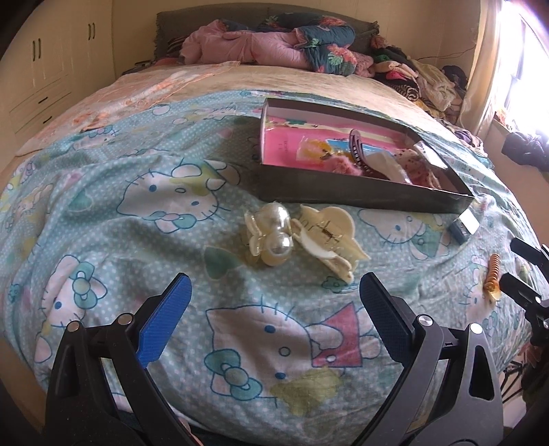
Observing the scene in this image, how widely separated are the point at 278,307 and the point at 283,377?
0.049 meters

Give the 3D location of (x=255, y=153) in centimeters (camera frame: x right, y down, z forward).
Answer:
(-2.3, -8.1, 25.3)

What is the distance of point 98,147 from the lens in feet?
0.840

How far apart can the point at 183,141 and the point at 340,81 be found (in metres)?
0.948

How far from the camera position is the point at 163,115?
0.341 meters

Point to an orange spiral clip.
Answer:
[492,278]

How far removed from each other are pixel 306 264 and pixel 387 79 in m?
1.843

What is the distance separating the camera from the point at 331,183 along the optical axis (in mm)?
183

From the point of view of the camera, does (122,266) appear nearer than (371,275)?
No

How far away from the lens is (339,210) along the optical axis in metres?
0.147

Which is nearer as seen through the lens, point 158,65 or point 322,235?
point 322,235

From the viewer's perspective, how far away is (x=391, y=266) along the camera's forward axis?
0.164 m

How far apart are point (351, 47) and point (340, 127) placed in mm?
1837

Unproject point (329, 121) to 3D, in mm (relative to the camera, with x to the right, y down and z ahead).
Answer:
(102, -178, 350)

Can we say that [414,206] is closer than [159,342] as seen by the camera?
No

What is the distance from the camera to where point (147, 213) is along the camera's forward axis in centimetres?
16.2

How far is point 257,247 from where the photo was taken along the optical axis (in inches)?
5.60

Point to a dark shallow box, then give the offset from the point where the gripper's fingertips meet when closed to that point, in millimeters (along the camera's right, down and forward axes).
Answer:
(360, 194), offset (84, -58, 60)

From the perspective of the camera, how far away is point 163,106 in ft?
1.211
